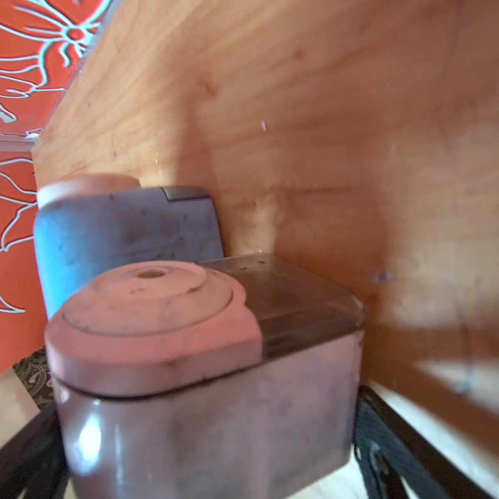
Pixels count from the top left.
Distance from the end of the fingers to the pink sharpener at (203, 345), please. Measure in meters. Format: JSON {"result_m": 0.043}
